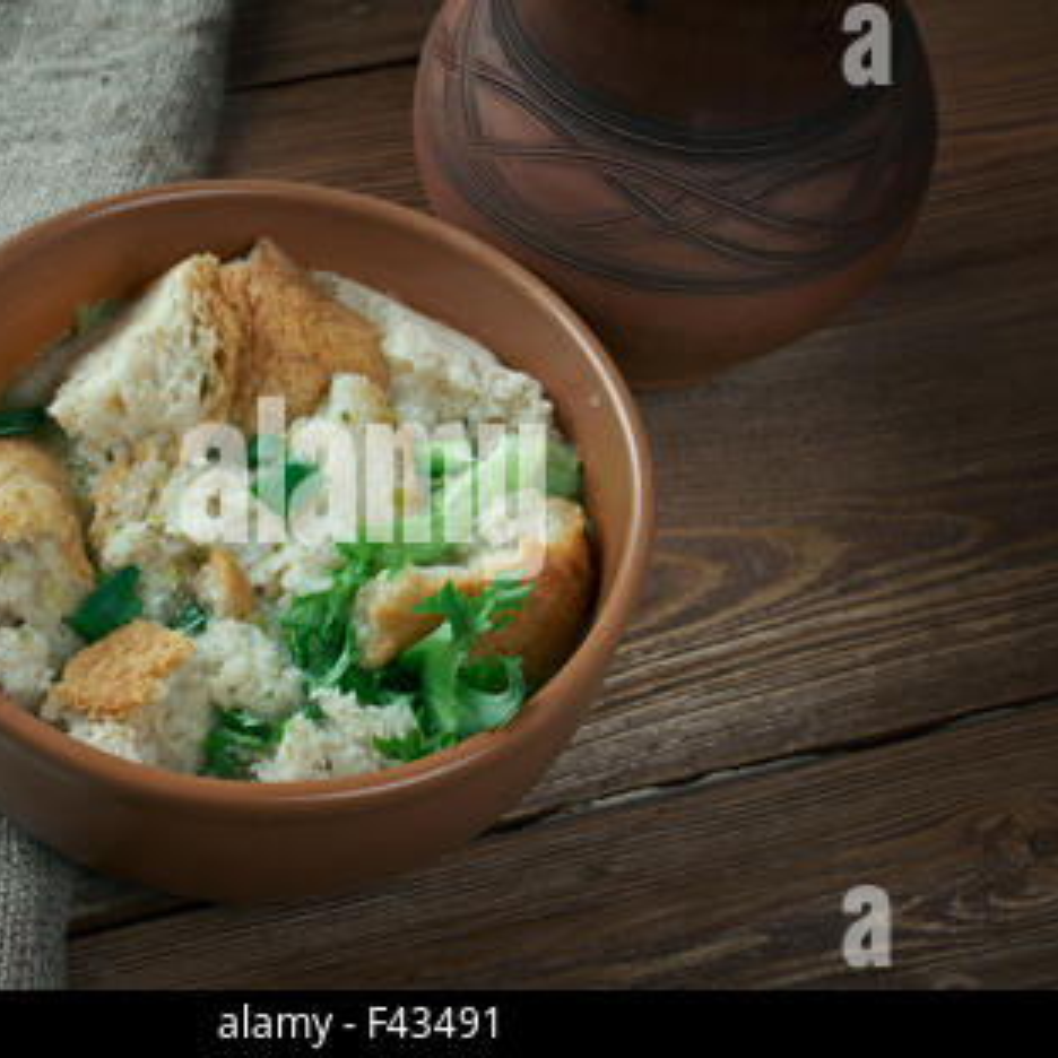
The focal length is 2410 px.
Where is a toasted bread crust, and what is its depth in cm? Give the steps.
Position in the image: (513, 635)
Edges: (361, 629), (588, 578)
Span in pixels = sqrt((588 - 361)^2 + (629 - 578)^2) = 233 px
Actual span ≈ 4.8 cm
Distance = focal length * actual span / span in pixels = 2410 * 4.8 / 233 = 49.6 cm
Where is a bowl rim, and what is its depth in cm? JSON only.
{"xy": [205, 785], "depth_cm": 45.7}
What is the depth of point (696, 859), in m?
0.521
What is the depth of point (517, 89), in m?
0.543
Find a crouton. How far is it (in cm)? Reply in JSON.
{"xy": [1, 557], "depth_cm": 49.4}
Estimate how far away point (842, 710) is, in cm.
54.7
